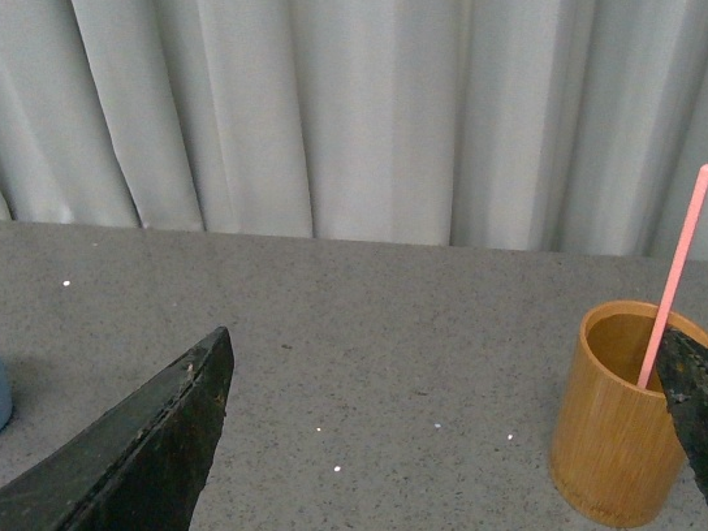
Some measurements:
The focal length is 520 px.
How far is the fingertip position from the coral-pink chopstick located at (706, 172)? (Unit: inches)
12
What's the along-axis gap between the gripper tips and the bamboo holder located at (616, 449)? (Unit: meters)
0.12
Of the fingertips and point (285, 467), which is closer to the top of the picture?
the fingertips
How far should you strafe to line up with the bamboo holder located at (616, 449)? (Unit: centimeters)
12 right
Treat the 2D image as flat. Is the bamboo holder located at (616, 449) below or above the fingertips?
below
